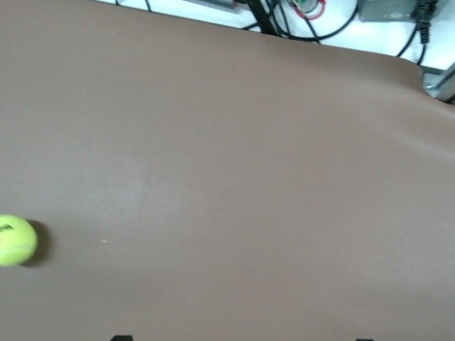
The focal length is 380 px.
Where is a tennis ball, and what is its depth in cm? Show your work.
Position in the image: (6, 239)
Edge pixels: (5, 215), (5, 265)
Apparent span = 265 - 215 = 50 px
Actual span ≈ 6.8 cm
Distance = focal length * actual span / apparent span = 380 * 6.8 / 50 = 51.7 cm
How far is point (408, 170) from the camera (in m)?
0.550
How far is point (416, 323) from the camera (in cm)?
53.7
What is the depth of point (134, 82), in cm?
55.9
